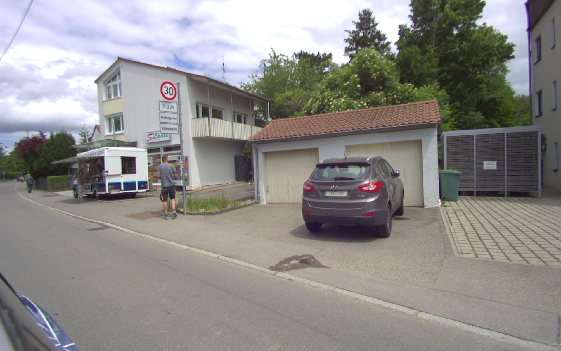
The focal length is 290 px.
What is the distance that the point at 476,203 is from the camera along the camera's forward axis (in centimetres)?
964

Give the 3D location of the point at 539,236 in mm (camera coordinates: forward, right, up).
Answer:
(5316, 4806, -1091)

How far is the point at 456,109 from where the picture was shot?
14.9 metres

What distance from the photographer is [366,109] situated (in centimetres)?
1158

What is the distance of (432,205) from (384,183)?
417 centimetres

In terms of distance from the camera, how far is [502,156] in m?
10.8

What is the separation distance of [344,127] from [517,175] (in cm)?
665

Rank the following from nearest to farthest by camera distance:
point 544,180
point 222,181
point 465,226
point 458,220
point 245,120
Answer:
point 465,226
point 458,220
point 544,180
point 222,181
point 245,120

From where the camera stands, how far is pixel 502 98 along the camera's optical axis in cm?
2757

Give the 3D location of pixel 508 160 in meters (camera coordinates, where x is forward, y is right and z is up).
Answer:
(11.64, 9.28, 0.54)

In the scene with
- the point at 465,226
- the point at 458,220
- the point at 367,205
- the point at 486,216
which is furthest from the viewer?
the point at 486,216

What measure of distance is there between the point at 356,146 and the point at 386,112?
6.08 ft

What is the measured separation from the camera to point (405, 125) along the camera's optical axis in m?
8.80

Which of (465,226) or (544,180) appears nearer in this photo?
(465,226)

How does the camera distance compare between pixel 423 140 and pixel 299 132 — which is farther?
pixel 299 132

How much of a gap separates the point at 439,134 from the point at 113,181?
15166mm

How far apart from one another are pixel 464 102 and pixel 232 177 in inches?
669

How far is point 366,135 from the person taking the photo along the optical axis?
967 centimetres

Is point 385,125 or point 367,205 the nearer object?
point 367,205

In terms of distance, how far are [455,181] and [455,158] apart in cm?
185

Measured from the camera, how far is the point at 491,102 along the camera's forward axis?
90.8 feet

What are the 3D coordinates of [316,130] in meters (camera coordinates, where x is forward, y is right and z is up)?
(10.67, 1.49, 1.57)

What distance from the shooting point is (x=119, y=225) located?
8.69m
